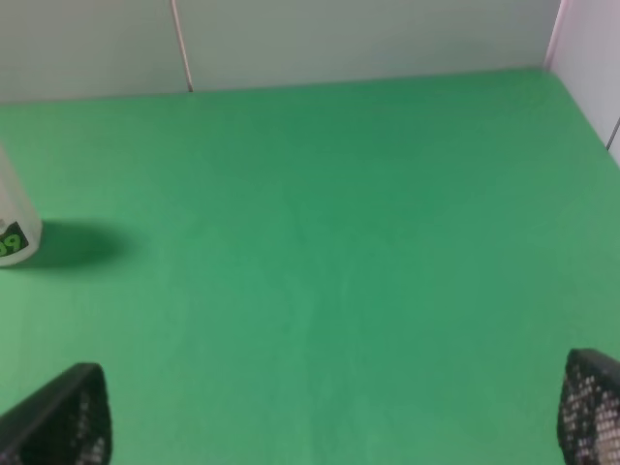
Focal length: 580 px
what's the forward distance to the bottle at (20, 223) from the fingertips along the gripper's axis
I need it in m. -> 0.336 meters
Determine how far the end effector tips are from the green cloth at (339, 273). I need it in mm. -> 357 millimeters
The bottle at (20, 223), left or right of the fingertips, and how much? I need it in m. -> left: 0.230 meters
